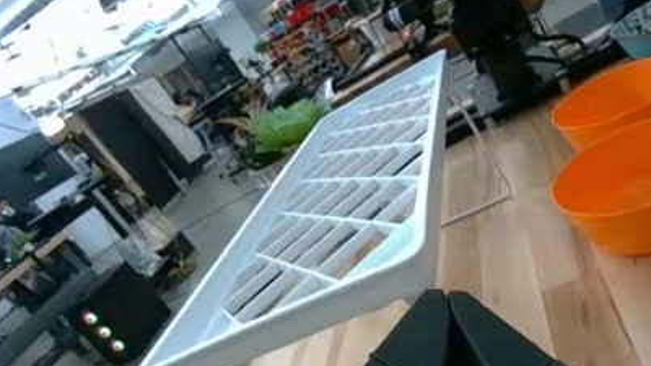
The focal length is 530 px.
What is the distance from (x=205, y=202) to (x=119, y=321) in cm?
173.5

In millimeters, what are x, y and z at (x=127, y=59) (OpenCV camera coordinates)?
(-1679, -1055, 4966)

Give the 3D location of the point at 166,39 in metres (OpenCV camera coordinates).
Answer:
(-1.358, -1.240, 4.990)

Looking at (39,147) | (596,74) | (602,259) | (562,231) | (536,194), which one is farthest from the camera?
(39,147)

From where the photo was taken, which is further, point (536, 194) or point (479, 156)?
point (479, 156)

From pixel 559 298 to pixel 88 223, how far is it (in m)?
3.953

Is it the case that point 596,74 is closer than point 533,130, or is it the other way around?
point 533,130

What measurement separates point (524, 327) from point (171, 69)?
5.016 meters

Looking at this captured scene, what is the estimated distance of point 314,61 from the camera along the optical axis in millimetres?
4186

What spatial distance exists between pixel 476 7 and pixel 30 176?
382.1 cm

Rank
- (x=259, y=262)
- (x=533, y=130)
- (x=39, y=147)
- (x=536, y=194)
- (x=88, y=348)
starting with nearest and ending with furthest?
(x=259, y=262), (x=536, y=194), (x=533, y=130), (x=88, y=348), (x=39, y=147)

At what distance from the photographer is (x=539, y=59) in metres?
0.699

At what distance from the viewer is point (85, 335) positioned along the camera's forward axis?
3153 mm

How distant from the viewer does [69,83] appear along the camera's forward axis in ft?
15.986

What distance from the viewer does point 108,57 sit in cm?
494.0

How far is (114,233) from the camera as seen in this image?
3.963 metres

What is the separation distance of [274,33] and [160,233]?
1772 millimetres

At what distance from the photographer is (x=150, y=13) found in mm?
4984

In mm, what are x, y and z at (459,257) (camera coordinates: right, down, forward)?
(122, 68, 464)

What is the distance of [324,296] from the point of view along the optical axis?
193mm

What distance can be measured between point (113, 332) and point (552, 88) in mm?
3083

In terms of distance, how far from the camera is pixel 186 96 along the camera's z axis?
16.266 feet

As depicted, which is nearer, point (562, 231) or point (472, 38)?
point (562, 231)
